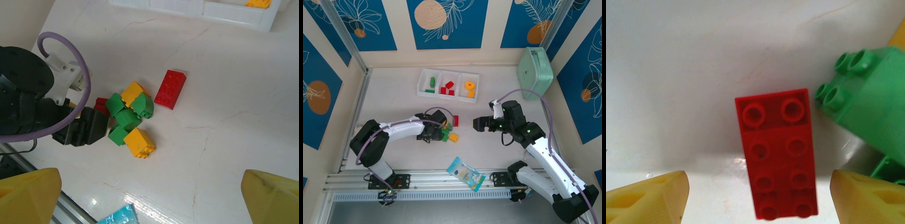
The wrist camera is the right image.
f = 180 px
(1) What's the left/right, up/down, in/out move that gets the jaws onto the long red brick located at [776, 154]? Answer in a sentence.
Solution: The fingertips will meet the long red brick located at [776, 154] after a gripper-frame move of 8 millimeters to the right, 19 millimeters up and 4 millimeters back.
(2) In image terms, is the green brick located at [872, 107] left of the end effector?
Solution: No
